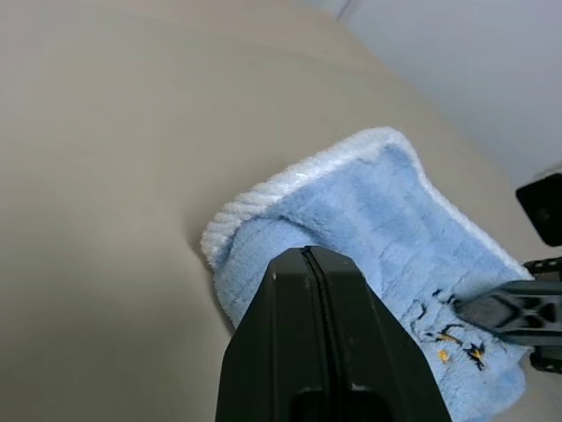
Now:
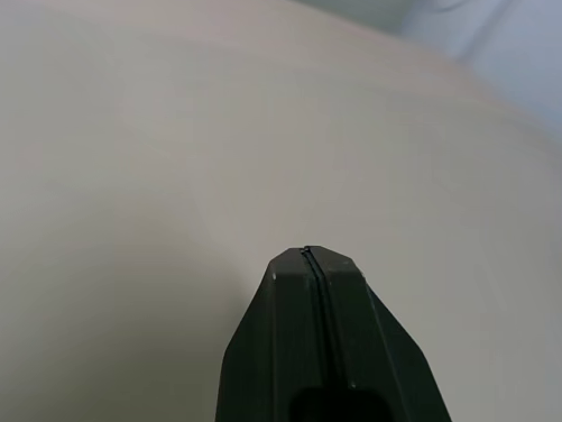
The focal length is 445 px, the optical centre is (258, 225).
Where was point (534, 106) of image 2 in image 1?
[403, 52]
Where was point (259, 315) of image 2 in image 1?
on the gripper
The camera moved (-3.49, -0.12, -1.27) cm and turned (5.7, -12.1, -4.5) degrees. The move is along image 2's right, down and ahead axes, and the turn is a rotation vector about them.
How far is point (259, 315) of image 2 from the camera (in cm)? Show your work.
Match in image 1: it moves with the camera, so can't triangulate
Depth ≈ 7.2 cm
